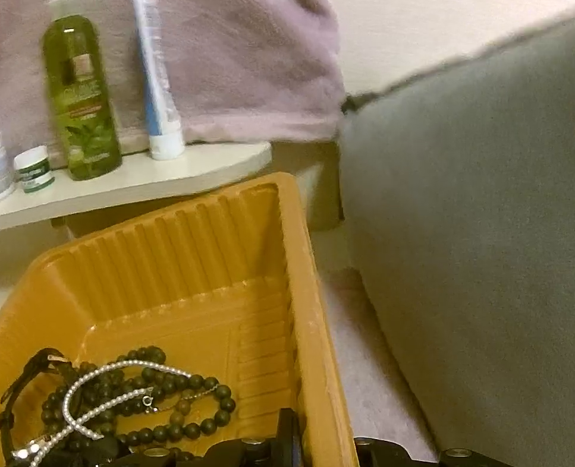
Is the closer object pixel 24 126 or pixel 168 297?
pixel 168 297

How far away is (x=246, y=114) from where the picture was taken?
356mm

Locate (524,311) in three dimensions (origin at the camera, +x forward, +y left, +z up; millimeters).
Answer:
(150, -89, -27)

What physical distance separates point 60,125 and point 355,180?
229 mm

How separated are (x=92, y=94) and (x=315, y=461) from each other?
1.010 feet

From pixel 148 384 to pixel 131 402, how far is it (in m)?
0.015

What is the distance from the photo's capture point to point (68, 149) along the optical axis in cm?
32.0

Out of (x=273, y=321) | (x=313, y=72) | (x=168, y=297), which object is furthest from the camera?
(x=313, y=72)

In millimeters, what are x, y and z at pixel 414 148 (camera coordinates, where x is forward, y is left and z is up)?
(223, -65, 46)

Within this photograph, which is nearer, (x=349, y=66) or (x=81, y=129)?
(x=81, y=129)

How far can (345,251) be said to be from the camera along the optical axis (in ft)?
1.184

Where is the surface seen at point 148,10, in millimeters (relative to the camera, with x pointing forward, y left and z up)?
(291, 101, 169)

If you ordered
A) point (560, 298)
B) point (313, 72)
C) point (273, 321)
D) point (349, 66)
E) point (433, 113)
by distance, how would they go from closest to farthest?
point (560, 298), point (433, 113), point (273, 321), point (313, 72), point (349, 66)

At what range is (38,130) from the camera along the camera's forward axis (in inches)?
13.82

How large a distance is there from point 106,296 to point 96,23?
8.66 inches

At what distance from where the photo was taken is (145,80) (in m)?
0.308

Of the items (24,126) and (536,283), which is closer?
(536,283)

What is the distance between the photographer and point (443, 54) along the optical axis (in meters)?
0.381

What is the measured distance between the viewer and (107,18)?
0.311 m

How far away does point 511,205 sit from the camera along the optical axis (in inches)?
6.36

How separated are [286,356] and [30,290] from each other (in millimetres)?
169

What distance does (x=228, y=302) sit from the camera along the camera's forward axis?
11.08 inches

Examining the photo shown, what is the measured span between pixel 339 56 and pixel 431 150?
21.2 cm
